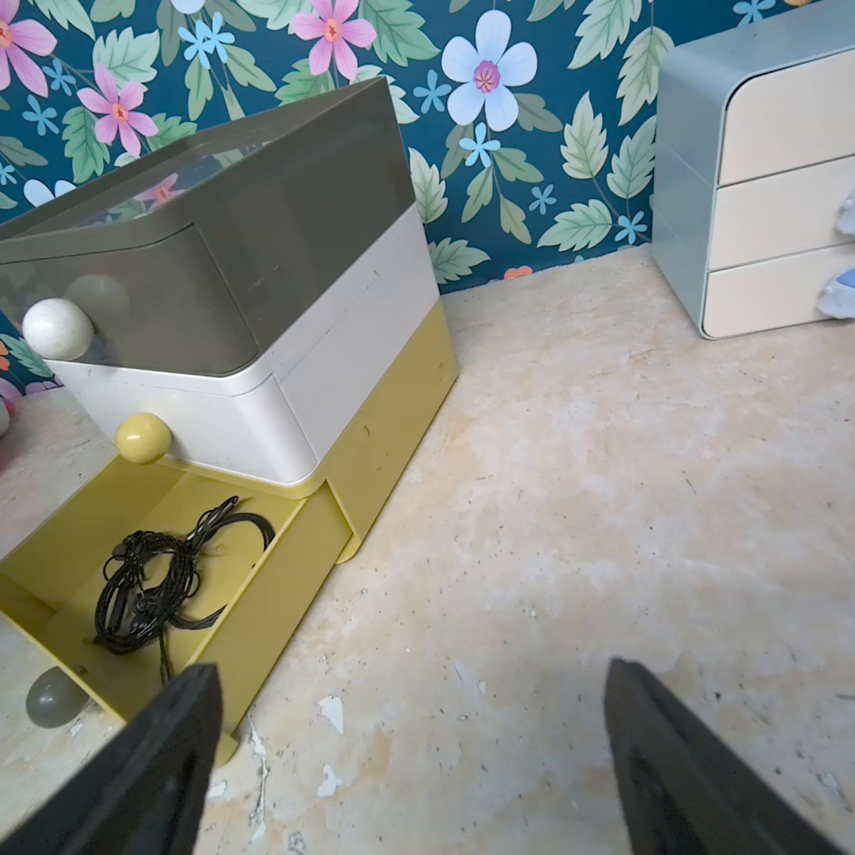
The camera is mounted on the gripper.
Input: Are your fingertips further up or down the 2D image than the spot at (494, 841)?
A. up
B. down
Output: A
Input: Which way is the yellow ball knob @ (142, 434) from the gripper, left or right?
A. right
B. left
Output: B
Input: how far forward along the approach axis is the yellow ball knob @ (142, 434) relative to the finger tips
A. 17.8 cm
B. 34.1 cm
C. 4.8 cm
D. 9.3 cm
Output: A
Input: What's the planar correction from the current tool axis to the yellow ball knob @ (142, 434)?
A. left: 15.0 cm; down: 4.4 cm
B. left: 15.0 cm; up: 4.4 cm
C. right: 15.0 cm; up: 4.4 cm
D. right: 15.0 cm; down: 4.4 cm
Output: A
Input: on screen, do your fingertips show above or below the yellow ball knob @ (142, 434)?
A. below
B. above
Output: A
